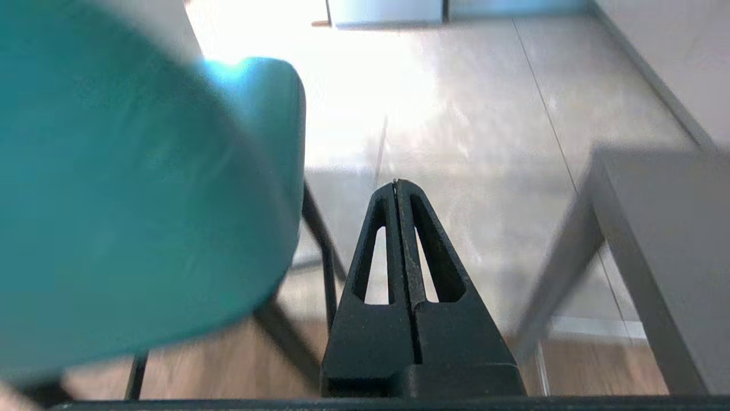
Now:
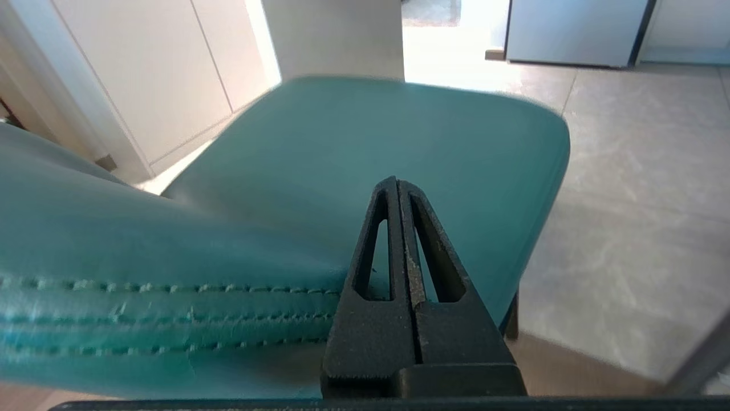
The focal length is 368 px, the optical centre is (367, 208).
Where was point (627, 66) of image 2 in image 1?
[442, 23]
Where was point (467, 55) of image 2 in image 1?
[296, 23]
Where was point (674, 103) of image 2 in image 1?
[485, 54]
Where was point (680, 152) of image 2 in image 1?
[496, 101]
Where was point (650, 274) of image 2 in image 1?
[489, 228]
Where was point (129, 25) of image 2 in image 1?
out of view
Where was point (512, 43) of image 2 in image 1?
[334, 9]
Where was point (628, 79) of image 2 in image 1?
[445, 36]
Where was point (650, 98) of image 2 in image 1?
[465, 52]
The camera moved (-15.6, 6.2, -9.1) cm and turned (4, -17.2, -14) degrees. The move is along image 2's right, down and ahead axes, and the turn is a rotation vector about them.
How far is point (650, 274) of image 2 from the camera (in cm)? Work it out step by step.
In image 1: (489, 228)
Lens distortion: small
Without the rotation = (489, 228) rotated by (-4, 17.2, 14) degrees = (617, 308)
Disparity in y = 308 - 274 = 34 px
Pixels from centre = 308 - 208 = 100 px
Depth = (focal length · move down - pixels from centre · move ahead) / disparity = (368 · 6.2 - 100 · (-9.1)) / 34 = (2281.6 - (-910)) / 34 = 3191.6 / 34 = 93.9 cm
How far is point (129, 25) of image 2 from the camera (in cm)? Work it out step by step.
In image 1: out of view, so can't triangulate
Depth by eye ≈ 141.0 cm
